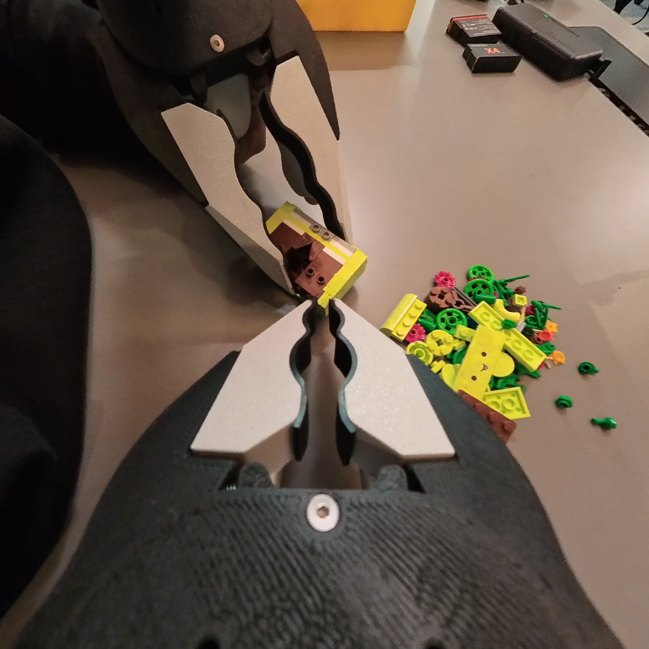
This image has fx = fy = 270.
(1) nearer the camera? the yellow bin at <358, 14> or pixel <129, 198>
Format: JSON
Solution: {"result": "pixel <129, 198>"}
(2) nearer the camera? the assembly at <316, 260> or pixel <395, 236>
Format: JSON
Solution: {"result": "assembly at <316, 260>"}
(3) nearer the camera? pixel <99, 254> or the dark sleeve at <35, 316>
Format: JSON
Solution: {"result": "dark sleeve at <35, 316>"}
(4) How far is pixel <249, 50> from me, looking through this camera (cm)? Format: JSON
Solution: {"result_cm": 12.6}
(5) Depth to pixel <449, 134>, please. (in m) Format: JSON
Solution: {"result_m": 0.268}
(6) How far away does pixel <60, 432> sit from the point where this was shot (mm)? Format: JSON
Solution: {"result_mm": 130}
